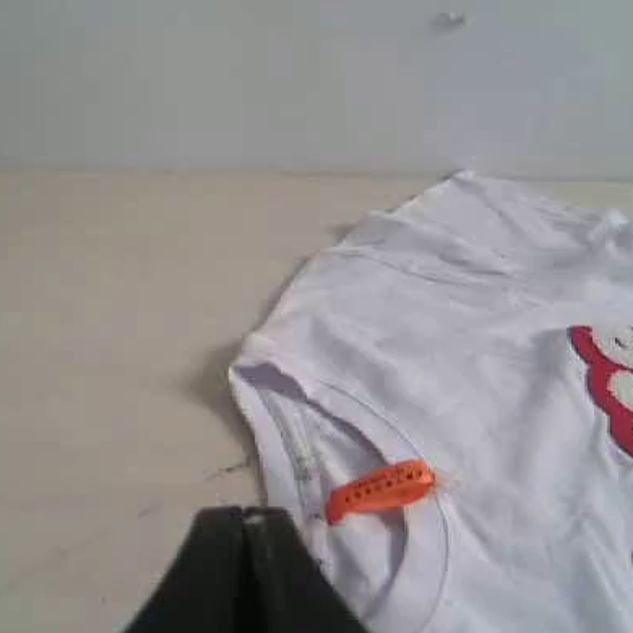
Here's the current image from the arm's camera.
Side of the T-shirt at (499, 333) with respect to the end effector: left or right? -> Right.
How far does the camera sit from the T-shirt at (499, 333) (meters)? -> 0.483 m.
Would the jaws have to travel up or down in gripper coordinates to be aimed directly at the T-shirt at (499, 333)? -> Down.
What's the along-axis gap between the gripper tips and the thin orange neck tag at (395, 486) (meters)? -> 0.211 m.
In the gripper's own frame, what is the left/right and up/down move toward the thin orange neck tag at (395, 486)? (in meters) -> 0.068 m to the right, 0.108 m down.
